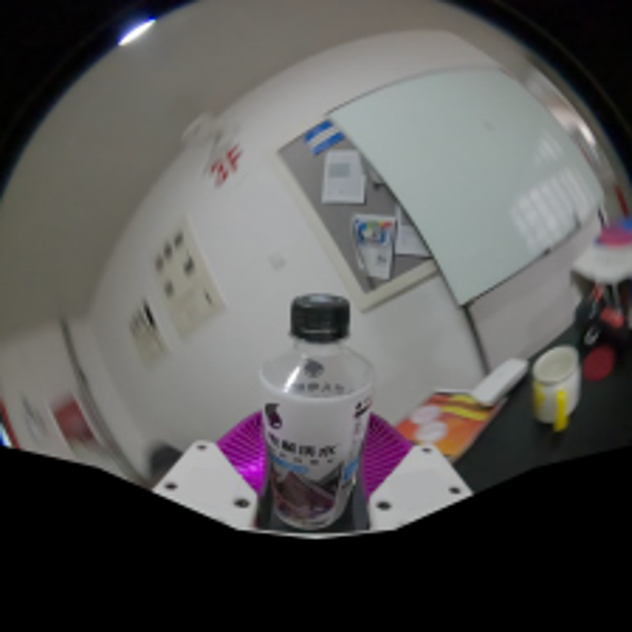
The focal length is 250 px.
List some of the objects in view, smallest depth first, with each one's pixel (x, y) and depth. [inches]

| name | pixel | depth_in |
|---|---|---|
| orange paper booklet | [450, 421] | 15.2 |
| white paper sheet | [407, 241] | 41.6 |
| white paper sheet | [345, 181] | 42.8 |
| white paper sheet | [373, 238] | 43.6 |
| gray bulletin board | [306, 170] | 44.7 |

